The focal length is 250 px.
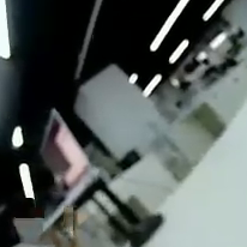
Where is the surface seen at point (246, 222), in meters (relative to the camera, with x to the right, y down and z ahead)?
(0.157, 0.112, 0.274)

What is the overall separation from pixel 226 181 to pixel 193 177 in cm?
19.7

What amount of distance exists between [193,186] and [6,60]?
619 millimetres

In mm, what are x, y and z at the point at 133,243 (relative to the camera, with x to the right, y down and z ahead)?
(26, 254, 499)

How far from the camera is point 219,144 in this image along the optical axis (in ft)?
2.29

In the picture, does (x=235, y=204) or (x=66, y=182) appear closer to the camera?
(x=235, y=204)

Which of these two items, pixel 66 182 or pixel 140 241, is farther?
pixel 66 182

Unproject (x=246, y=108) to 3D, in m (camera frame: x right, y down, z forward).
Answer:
(0.421, -0.073, 0.810)

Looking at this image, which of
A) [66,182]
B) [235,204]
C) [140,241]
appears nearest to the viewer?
[235,204]

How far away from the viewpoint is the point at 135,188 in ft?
6.82

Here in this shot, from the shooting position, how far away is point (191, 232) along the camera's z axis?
1.215 ft

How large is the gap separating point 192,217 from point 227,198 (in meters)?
0.08

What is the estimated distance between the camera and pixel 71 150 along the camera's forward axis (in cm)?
83.1

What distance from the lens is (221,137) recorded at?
762 millimetres

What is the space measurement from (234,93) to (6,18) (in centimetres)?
246.8

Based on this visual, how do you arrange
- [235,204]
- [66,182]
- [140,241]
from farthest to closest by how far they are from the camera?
[66,182]
[140,241]
[235,204]

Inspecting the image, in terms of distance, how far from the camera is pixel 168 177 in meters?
2.16

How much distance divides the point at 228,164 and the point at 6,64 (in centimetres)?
65.0

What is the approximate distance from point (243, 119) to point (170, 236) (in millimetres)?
480

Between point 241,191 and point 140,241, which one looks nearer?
point 241,191

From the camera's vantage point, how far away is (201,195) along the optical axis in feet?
1.56

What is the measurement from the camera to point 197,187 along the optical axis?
54.5 cm

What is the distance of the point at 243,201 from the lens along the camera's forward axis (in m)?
0.32
